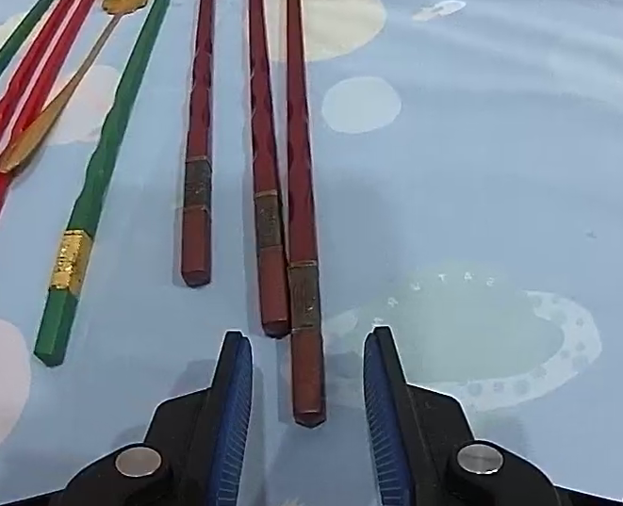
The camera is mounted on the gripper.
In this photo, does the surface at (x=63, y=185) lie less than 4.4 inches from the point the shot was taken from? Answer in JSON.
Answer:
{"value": false}
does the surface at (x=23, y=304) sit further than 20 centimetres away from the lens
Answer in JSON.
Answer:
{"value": false}
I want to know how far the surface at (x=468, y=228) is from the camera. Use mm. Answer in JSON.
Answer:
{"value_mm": 150}
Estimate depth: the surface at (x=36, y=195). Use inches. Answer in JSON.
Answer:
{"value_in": 7.1}
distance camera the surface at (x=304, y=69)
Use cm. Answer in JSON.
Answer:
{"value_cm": 19.1}
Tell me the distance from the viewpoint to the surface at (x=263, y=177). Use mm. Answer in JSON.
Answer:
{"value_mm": 166}
